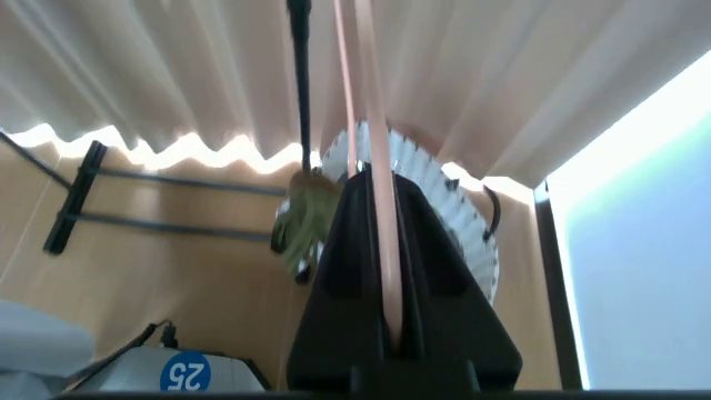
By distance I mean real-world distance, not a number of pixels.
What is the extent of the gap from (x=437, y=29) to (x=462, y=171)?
1.979 feet

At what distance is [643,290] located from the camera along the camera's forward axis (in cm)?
83.8

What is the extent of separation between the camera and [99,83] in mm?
899

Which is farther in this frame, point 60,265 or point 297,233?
point 60,265

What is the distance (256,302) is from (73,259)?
53.9 centimetres

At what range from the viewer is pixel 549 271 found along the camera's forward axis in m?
1.158

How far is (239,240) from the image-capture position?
1085 mm

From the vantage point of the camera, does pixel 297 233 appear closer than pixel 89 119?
Yes

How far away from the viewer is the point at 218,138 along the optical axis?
1139 millimetres

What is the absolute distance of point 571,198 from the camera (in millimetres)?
1080

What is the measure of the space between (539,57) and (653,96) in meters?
0.262

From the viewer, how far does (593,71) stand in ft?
2.794

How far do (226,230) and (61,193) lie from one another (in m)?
0.514

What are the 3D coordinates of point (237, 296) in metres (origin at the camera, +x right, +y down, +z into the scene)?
(-0.334, 0.271, 1.030)

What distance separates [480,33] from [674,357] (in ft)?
2.679

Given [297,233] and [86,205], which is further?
[86,205]

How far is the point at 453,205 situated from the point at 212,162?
79.2 centimetres

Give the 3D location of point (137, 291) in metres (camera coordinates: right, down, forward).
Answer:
(-0.611, 0.254, 1.008)

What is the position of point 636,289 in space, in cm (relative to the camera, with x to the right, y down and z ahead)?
(67.9, 21.2, 85.8)

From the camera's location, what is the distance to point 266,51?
0.827 m

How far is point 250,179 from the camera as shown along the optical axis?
1.154 metres
